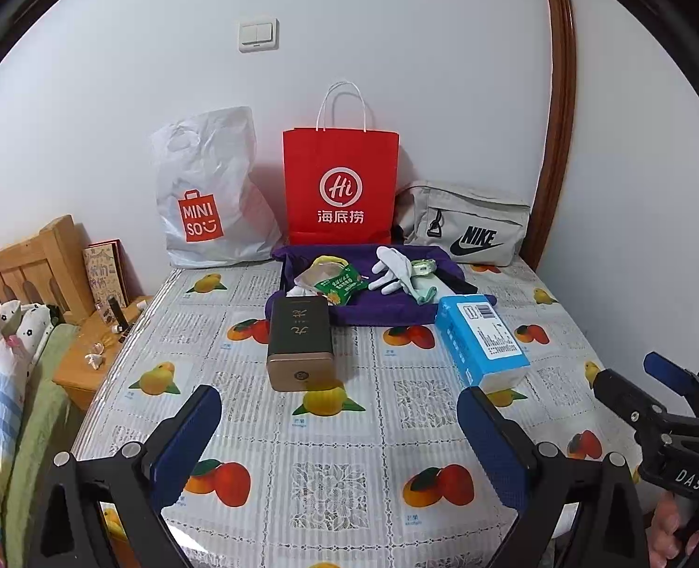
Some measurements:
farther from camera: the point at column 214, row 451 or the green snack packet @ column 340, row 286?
the green snack packet @ column 340, row 286
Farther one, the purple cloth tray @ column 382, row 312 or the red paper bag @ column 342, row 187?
the red paper bag
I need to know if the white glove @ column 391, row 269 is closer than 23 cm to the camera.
no
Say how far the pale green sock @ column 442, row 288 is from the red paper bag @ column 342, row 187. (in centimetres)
about 28.0 cm
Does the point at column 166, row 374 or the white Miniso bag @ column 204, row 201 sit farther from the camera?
the white Miniso bag @ column 204, row 201
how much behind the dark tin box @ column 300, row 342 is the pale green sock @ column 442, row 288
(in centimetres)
about 16.3 cm
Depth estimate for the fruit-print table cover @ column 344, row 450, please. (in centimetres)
about 28.3 cm
